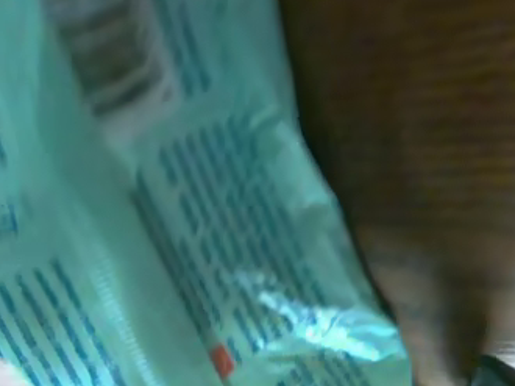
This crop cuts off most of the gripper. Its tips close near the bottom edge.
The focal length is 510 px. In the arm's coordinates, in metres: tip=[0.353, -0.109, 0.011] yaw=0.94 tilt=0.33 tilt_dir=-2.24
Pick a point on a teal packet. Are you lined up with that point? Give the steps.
Teal packet: pixel (161, 232)
Spot straight below the gripper: (216, 382)
Error right in the picture ≈ -0.007 m
Error up in the picture ≈ 0.033 m
Picture right, in the arm's axes = (cos(yaw), sin(yaw)) = (cos(0.94), sin(0.94)) = (0.590, 0.808)
Picture up, in the arm's axes = (-sin(yaw), cos(yaw)) = (-0.808, 0.590)
Move = error right · picture right + error up · picture up = -0.007 · (0.590, 0.808) + 0.033 · (-0.808, 0.590) = (-0.031, 0.014) m
Target = tip + move = (0.353, -0.109) + (-0.031, 0.014) = (0.322, -0.095) m
Distance to move = √((-0.031)² + 0.014²) = 0.034 m
Lined up (within 0.02 m)? 0.034 ≥ 0.02, so no
